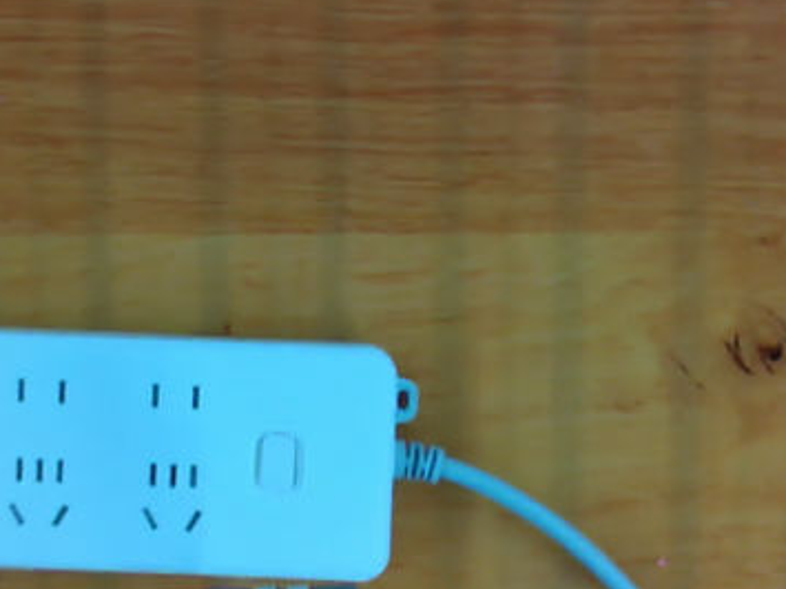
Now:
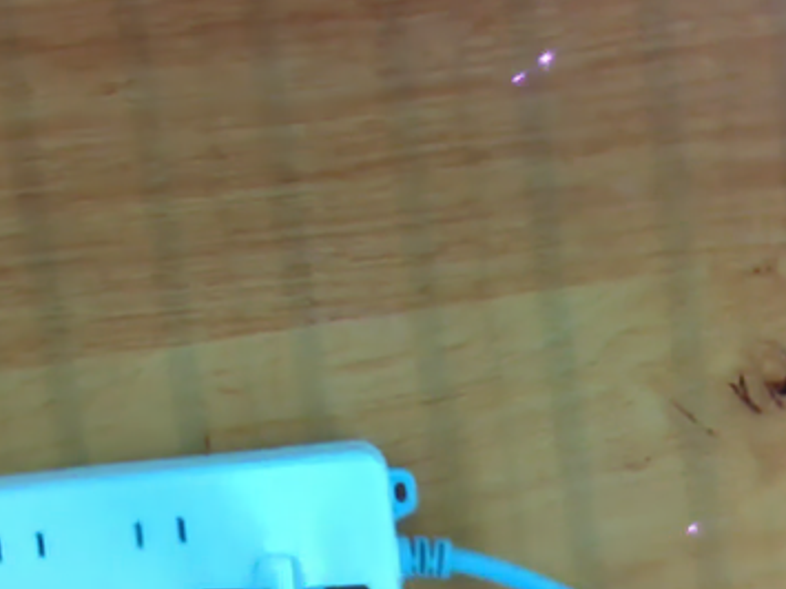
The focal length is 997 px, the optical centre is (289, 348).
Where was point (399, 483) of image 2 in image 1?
[403, 391]
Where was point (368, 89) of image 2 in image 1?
[424, 19]
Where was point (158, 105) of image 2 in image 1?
[226, 6]
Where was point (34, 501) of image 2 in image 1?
[60, 352]
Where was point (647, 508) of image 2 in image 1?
[630, 450]
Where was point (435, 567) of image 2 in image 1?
[426, 471]
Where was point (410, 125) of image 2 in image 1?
[459, 58]
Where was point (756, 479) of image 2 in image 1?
[735, 437]
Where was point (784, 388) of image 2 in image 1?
[775, 354]
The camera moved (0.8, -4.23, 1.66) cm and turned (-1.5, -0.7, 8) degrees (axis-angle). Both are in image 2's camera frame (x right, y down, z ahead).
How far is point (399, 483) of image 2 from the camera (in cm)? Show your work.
In image 1: (403, 391)
Lens distortion: small
With the camera's turn undone = (403, 391) rotated by (1.5, 0.7, -8) degrees = (418, 348)
Parallax in y = 348 - 483 = -135 px
Pixels from centre = 348 - 348 = 0 px
Depth = (focal length * move down - pixels from centre * move ahead) / parallax = (997 * (-4.23) - 0 * 1.66) / (-135) = (-4217.31 - 0) / (-135) = -4217.31 / (-135) = 31.2 cm
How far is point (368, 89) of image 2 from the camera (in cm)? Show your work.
In image 1: (424, 19)
Lens distortion: small
With the camera's turn undone = (424, 19) rotated by (1.5, 0.7, -8) degrees = (388, -27)
Parallax in y = -27 - 89 = -116 px
Pixels from centre = -27 - 348 = -375 px
Depth = (focal length * move down - pixels from centre * move ahead) / parallax = (997 * (-4.23) - (-375) * 1.66) / (-116) = (-4217.31 - (-622.5)) / (-116) = -3594.81 / (-116) = 31.0 cm
